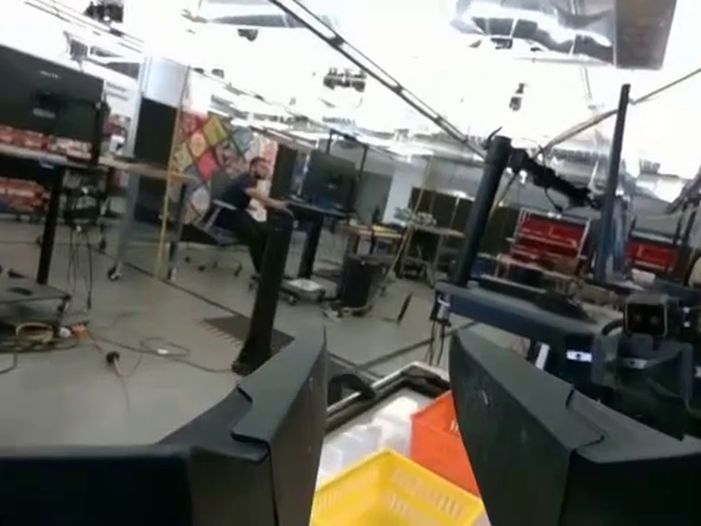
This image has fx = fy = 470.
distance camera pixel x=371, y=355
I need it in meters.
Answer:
3.618 m
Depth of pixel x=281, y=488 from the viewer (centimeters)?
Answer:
6.3 cm
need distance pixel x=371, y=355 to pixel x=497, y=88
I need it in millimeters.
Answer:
3120 mm
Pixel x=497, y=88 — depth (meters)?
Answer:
4.892 m
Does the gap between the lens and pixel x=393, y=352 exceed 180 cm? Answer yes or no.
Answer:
Yes
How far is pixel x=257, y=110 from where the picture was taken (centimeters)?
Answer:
534.0 cm
